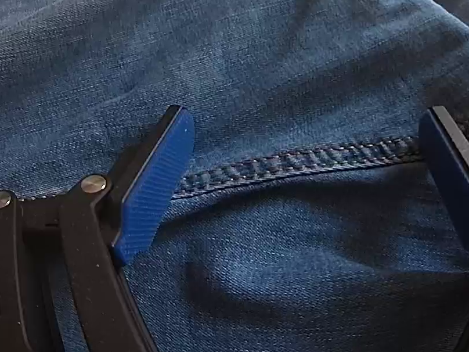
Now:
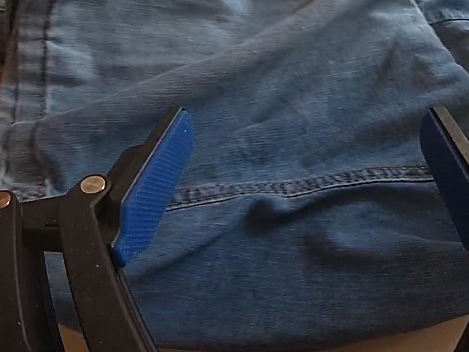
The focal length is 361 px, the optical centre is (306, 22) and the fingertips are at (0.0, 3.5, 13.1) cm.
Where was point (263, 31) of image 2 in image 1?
out of view
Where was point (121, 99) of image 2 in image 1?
out of view
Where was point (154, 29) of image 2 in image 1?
out of view
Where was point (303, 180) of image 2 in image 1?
[196, 175]
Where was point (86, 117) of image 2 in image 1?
out of view
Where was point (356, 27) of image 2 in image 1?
out of view
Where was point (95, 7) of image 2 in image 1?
out of view
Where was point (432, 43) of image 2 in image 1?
out of view
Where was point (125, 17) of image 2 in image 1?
out of view
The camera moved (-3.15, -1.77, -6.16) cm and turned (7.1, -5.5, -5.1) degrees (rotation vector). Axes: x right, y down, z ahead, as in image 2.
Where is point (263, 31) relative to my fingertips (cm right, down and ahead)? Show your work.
In image 1: out of view, so can't triangulate
Depth by eye ≈ 20.5 cm
Right of the camera = (x - centre x) × depth / focal length = (263 - 306) × 20.5 / 361 = -2.4 cm
Down from the camera = (y - centre y) × depth / focal length = (31 - 22) × 20.5 / 361 = 0.5 cm
Offset = (right, down, depth) - fingertips = (-2.4, 0.5, 20.5) - (0.0, 3.5, 13.1) = (-2.4, -3.0, 7.4) cm
Between the fingers? no
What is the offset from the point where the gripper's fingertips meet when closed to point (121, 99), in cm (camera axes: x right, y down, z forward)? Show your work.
In image 1: out of view, so can't triangulate
Depth by eye ≈ 15.0 cm
Right of the camera ≈ -8.6 cm
Down from the camera ≈ 3.6 cm
Offset = (right, down, depth) - fingertips = (-8.6, 3.6, 15.0) - (0.0, 3.5, 13.1) = (-8.6, 0.1, 1.9) cm
Between the fingers? no
